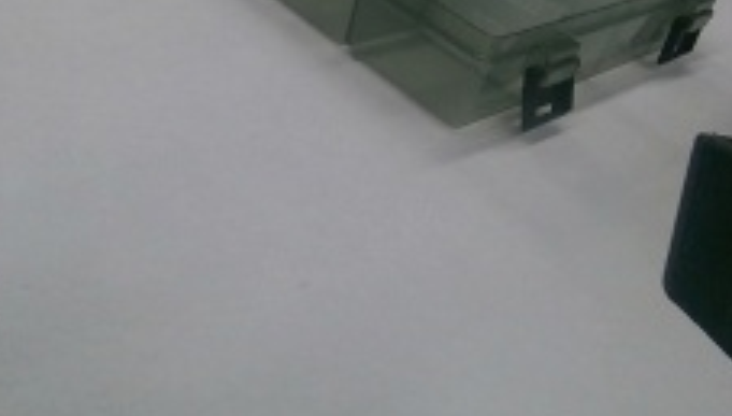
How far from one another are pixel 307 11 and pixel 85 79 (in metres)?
0.108

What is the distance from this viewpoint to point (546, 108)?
286 millimetres

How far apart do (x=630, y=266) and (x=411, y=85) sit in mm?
100

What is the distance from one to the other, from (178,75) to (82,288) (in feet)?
0.354

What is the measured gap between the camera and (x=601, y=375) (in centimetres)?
20.3

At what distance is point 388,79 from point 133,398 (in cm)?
17.1

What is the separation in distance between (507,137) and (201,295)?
0.145 metres

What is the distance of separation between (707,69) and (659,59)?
0.036 m

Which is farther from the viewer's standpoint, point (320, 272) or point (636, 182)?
point (636, 182)

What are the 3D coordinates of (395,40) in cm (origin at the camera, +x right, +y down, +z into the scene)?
(1.0, -6.6, 27.5)

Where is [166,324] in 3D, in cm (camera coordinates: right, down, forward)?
(-5.1, 2.9, 17.4)

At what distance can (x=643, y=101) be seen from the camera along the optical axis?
0.329m

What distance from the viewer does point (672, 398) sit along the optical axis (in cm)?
20.5

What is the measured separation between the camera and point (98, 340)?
16.5 cm

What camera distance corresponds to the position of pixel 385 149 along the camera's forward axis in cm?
25.4

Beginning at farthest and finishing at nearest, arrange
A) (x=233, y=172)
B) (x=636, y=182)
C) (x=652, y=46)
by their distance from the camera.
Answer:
1. (x=652, y=46)
2. (x=636, y=182)
3. (x=233, y=172)

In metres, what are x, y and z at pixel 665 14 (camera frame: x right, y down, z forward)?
(0.132, -0.087, 0.331)

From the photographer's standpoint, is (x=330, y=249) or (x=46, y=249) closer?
(x=46, y=249)

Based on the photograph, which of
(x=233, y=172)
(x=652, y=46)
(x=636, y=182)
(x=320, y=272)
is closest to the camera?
(x=320, y=272)

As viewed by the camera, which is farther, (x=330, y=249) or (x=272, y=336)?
(x=330, y=249)

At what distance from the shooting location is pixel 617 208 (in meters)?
0.264

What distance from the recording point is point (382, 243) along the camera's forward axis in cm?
21.8

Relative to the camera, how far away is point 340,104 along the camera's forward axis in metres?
0.267
